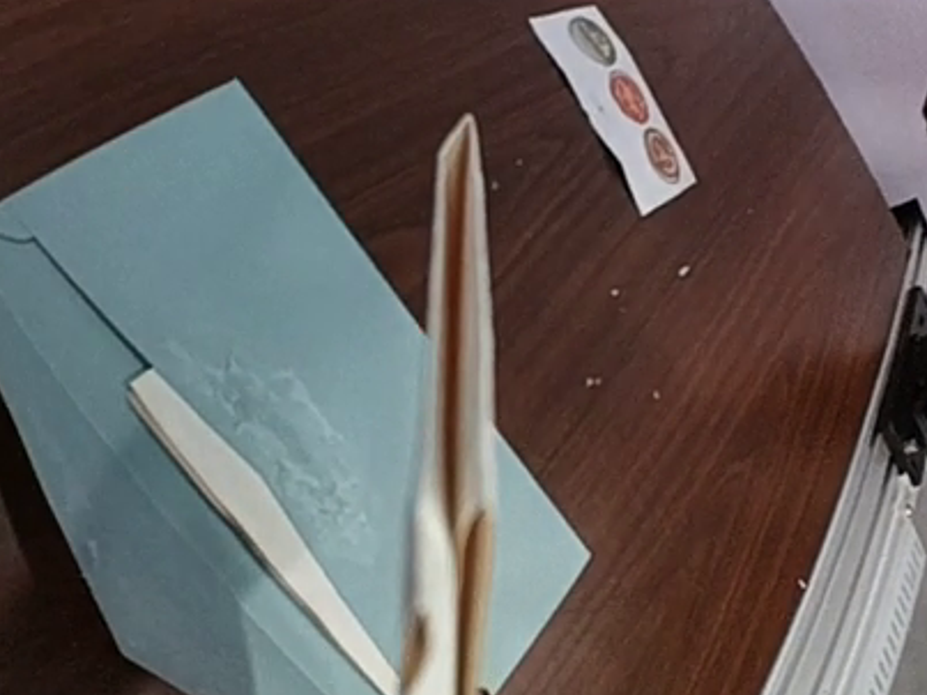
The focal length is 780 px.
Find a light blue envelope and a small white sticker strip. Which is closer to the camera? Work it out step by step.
Light blue envelope: pixel (180, 251), depth ≈ 22.6 cm
Small white sticker strip: pixel (610, 88), depth ≈ 38.7 cm
Depths: 22.6 < 38.7
Answer: light blue envelope
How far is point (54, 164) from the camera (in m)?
0.21
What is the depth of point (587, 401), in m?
0.31
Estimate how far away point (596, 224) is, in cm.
35.0
